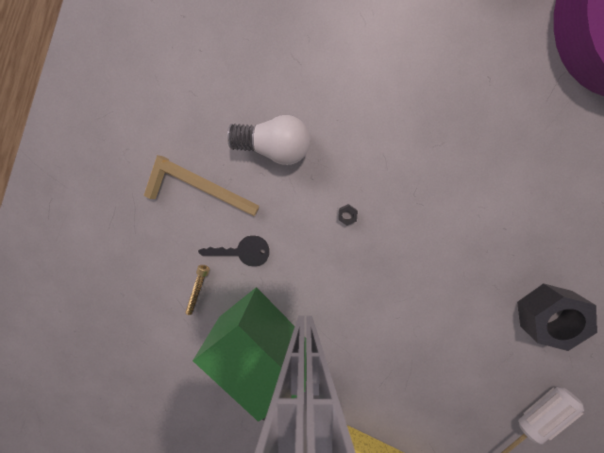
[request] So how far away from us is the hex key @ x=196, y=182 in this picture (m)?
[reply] roughly 0.212 m
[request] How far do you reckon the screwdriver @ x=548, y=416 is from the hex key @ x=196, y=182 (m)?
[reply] roughly 0.323 m
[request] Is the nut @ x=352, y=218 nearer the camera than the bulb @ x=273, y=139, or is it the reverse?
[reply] the bulb
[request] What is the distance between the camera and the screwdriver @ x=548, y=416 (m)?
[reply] roughly 0.233 m
